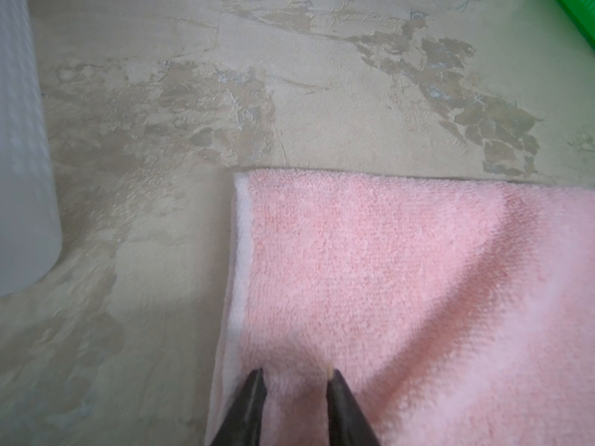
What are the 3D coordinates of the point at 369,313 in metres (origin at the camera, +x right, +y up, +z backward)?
(0.033, -0.039, -0.117)

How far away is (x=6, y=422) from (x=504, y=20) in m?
0.470

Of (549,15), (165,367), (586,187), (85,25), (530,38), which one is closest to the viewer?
(165,367)

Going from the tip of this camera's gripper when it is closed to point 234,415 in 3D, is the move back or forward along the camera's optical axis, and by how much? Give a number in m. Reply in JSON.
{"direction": "back", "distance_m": 0.026}

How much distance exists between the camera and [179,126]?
150mm

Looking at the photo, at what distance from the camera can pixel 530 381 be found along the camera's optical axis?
0.364 feet

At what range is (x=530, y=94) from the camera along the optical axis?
0.746 ft

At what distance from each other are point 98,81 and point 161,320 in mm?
143

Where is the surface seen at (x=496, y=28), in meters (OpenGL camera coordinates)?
(0.212, 0.194, -0.261)

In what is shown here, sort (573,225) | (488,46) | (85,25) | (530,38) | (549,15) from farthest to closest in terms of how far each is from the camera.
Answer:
(549,15) → (530,38) → (488,46) → (85,25) → (573,225)

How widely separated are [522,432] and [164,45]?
279 mm

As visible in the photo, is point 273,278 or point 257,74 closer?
point 273,278

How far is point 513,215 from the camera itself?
14.3cm

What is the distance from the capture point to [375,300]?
0.119m

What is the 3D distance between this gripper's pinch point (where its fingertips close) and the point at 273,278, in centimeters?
3.4

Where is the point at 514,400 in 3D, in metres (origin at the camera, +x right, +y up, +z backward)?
(0.091, -0.070, -0.108)

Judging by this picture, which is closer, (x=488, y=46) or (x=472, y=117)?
(x=472, y=117)

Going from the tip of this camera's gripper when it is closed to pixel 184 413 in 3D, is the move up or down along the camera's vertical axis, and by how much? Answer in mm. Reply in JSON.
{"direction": "down", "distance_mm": 24}

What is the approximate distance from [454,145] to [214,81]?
0.585ft

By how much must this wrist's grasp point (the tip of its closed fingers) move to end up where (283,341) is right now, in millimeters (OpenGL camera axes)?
(-5, -1, -16)

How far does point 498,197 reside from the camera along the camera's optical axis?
0.493 ft

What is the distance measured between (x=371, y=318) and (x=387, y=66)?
0.191 m

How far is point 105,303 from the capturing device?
11.1cm

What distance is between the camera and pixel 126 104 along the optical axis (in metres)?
0.149

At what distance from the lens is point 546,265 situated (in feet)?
0.418

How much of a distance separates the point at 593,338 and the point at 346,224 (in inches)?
5.00
